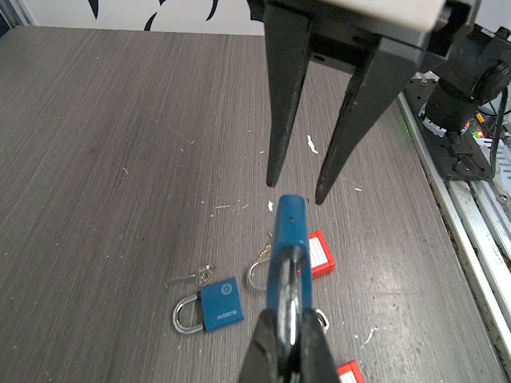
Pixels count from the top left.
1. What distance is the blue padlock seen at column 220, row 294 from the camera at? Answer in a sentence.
The camera sees the blue padlock seen at column 220, row 294 at a depth of 0.280 meters.
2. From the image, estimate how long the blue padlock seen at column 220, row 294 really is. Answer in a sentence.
The object referred to as the blue padlock seen at column 220, row 294 is roughly 0.065 meters long.
